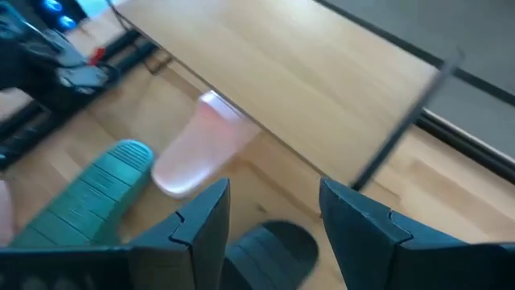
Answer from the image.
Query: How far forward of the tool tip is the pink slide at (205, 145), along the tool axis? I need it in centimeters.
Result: About 30.7 cm
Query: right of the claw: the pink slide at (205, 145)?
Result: No
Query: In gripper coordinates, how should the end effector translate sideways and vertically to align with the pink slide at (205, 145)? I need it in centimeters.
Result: Left: 9.3 cm; down: 9.8 cm
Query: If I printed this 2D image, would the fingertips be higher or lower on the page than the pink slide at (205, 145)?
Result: Lower
